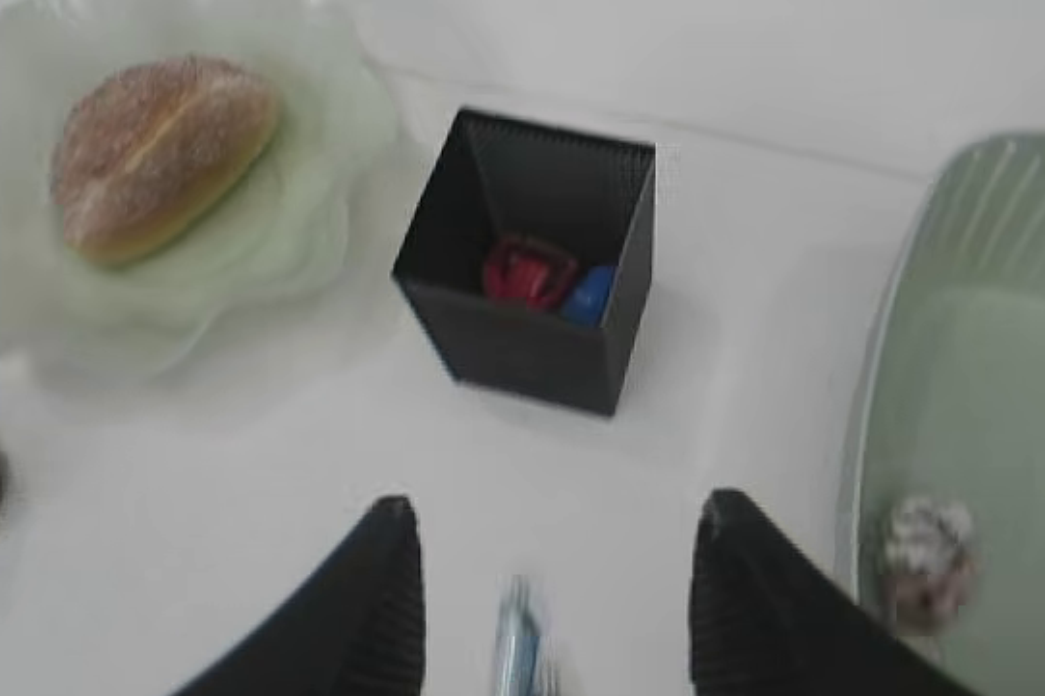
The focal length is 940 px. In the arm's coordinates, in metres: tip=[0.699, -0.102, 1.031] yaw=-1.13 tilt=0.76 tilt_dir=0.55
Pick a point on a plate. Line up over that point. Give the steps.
Plate: pixel (20, 292)
Spot straight below the gripper: (607, 601)
Offset right in the image ~ -0.252 m
Offset up in the image ~ 0.133 m
Image right, in the arm's axes = (cos(yaw), sin(yaw)) = (cos(-1.13), sin(-1.13)) = (0.427, -0.904)
Image up, in the arm's axes = (-sin(yaw), cos(yaw)) = (0.904, 0.427)
Move = offset right * image right + offset up * image up = -0.252 * (0.427, -0.904) + 0.133 * (0.904, 0.427) = (0.013, 0.285) m
Goal = tip + move = (0.699, -0.102) + (0.013, 0.285) = (0.712, 0.183) m
Length of the move = sqrt(0.013**2 + 0.285**2) = 0.285 m
Lined up before moving (within 0.02 m)? 0.285 >= 0.02, so no
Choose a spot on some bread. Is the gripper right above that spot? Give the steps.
Bread: pixel (153, 147)
Spot straight below the gripper: (607, 601)
Offset right in the image ~ -0.184 m
Offset up in the image ~ 0.184 m
Image right, in the arm's axes = (cos(yaw), sin(yaw)) = (cos(-1.13), sin(-1.13)) = (0.427, -0.904)
Image up, in the arm's axes = (-sin(yaw), cos(yaw)) = (0.904, 0.427)
Move = offset right * image right + offset up * image up = -0.184 * (0.427, -0.904) + 0.184 * (0.904, 0.427) = (0.088, 0.245) m
Goal = tip + move = (0.699, -0.102) + (0.088, 0.245) = (0.787, 0.143) m
Length of the move = sqrt(0.088**2 + 0.245**2) = 0.260 m
Lined up (within 0.02 m)? 0.260 >= 0.02, so no
